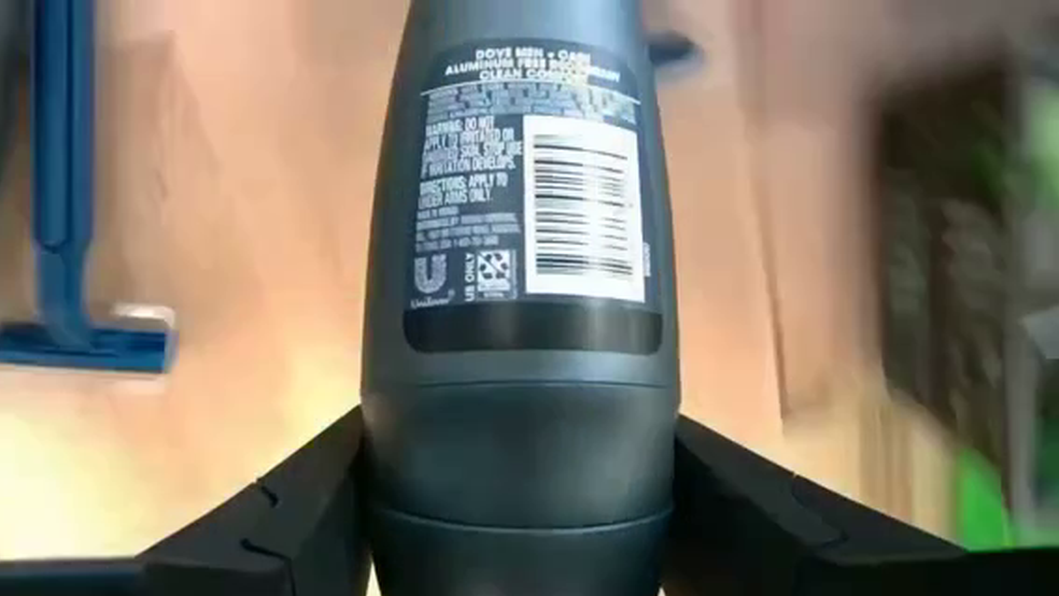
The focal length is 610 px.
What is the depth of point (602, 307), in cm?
7.6
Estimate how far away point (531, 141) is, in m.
0.08
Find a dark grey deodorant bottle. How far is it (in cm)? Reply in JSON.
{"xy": [518, 206], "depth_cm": 7.6}
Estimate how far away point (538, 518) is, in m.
0.07
